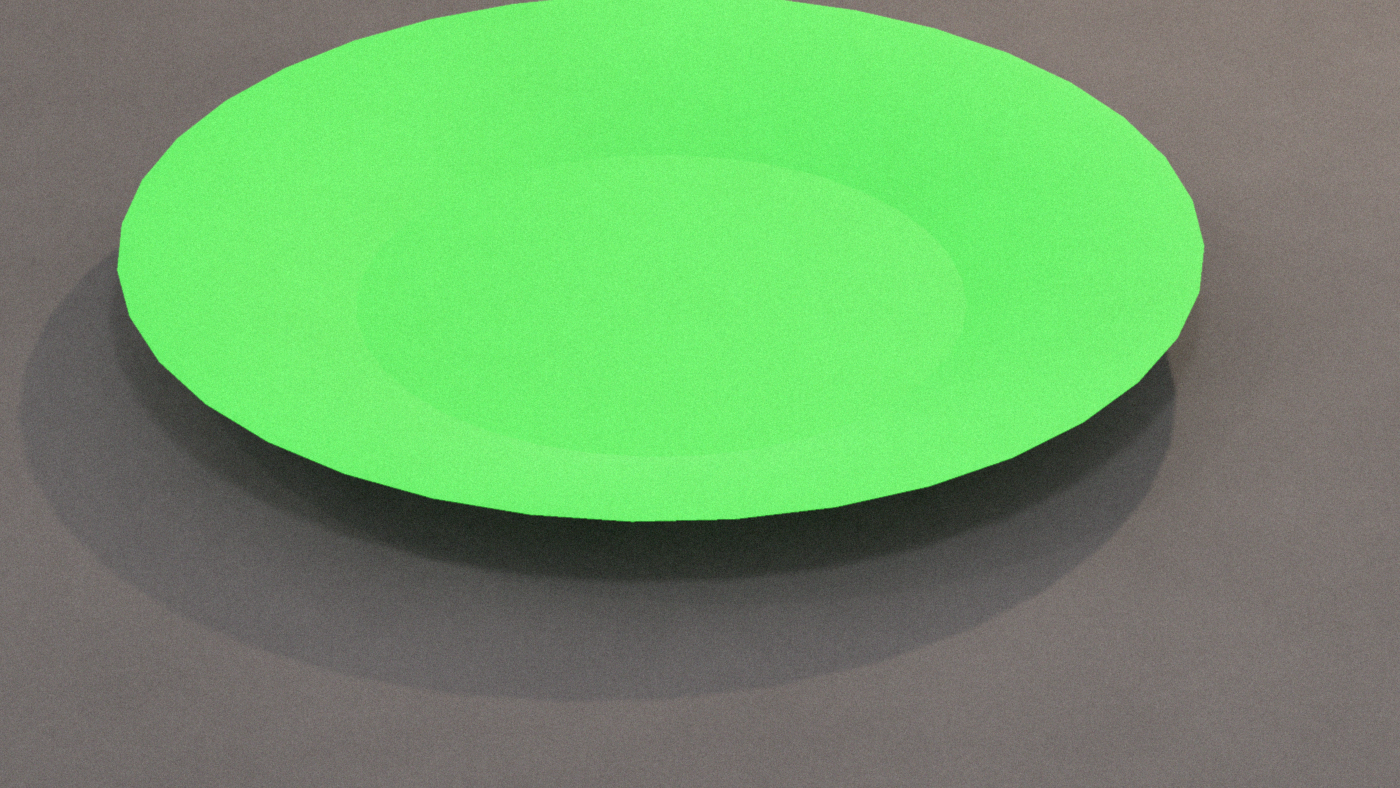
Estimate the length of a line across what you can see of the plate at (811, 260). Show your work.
True size ≈ 18.2 cm
Edge pixels: (118, 260), (1201, 260)
Apparent size = 1201 − 118 = 1083 px
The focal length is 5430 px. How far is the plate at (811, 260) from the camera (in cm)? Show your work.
Depth = focal length × true size ÷ apparent size = 5430 × 18.2 ÷ 1083 = 91.3 cm
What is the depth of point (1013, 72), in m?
0.97
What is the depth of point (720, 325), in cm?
91.9
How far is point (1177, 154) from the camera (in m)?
0.98
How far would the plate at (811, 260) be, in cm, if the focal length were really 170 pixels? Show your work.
Depth = focal length × true size ÷ apparent size = 170 × 18.2 ÷ 1083 = 2.9 cm
